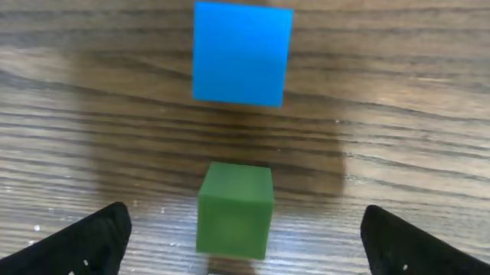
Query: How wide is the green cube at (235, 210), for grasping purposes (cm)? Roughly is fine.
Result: 3 centimetres
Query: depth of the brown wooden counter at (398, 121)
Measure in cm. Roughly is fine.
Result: 10 centimetres
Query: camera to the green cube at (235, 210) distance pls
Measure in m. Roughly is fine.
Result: 0.09 metres
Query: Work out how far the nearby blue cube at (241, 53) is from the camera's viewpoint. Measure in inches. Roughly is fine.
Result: 3 inches
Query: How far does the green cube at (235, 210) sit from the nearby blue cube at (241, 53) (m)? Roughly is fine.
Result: 0.05 metres
